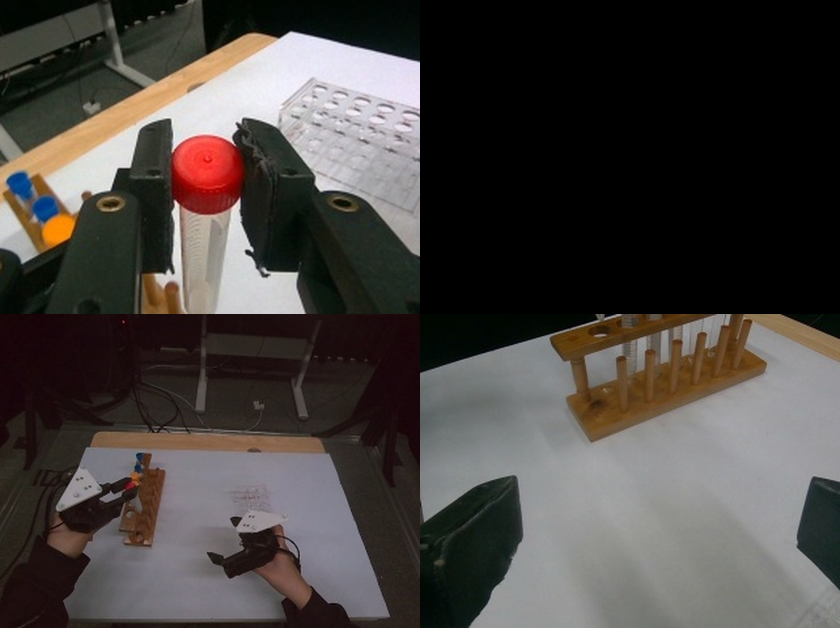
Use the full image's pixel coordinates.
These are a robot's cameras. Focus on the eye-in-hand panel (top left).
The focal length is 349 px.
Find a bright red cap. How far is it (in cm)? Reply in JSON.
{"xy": [205, 172], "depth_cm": 8.8}
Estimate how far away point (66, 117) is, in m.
1.67
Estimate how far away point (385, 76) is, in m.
0.53
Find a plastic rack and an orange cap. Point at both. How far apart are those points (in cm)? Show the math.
Plastic rack: at (371, 135), depth ≈ 33.3 cm
Orange cap: at (58, 228), depth ≈ 21.3 cm
Gap in the image plane ≈ 26.8 cm
Depth gap = 33.3 - 21.3 = 12.0 cm
Straight-line distance = √(gap in the image plane² + depth gap²) = √(26.8² + 12.0²) = 29.4 cm
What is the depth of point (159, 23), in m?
2.50
